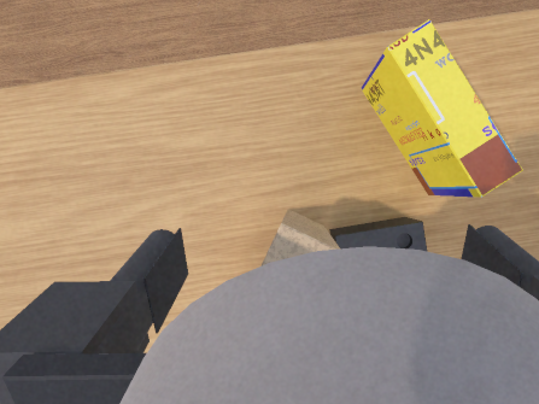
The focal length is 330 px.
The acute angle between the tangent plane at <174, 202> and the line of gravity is 90 deg.
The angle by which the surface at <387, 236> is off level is 0 deg.
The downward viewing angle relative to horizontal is 85 deg.
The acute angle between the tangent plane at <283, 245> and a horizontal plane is 0 deg.
